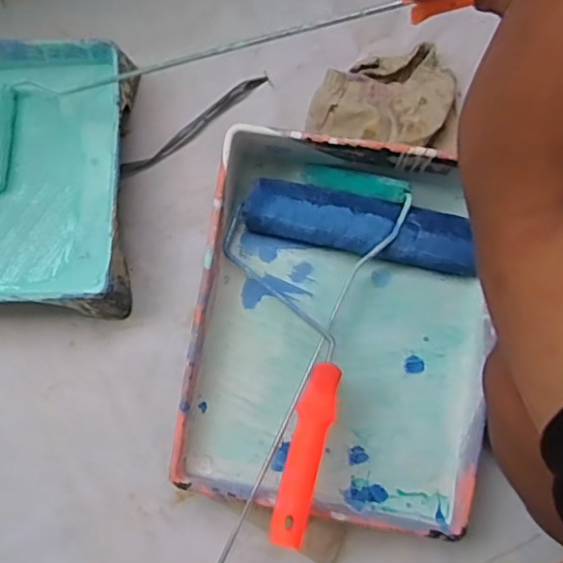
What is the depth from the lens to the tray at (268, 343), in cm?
57.5
